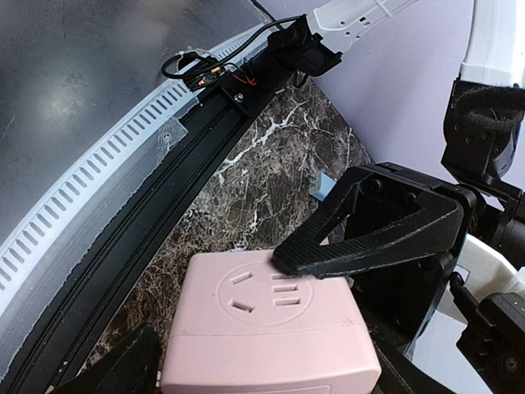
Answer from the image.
Seen from the hand camera, aiming at the pink plug block at pixel column 256, row 330 calls for a shift up.
The pink plug block at pixel column 256, row 330 has a depth from the camera of 2.9 inches.
